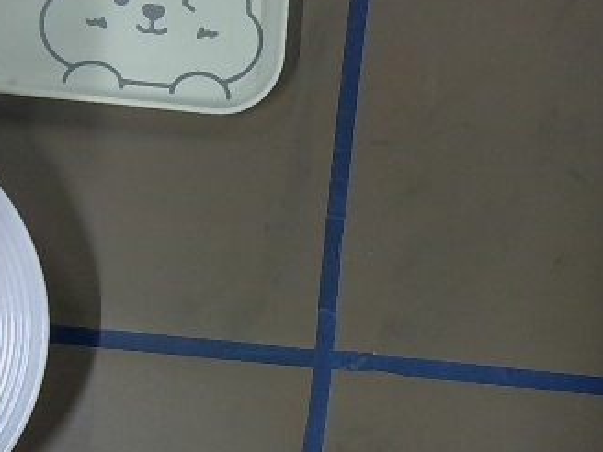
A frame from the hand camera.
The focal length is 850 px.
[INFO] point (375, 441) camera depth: 451 mm
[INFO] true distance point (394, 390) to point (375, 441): 29 mm
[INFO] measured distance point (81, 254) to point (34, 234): 27 mm
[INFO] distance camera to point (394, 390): 453 mm
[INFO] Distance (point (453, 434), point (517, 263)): 100 mm
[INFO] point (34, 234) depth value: 461 mm
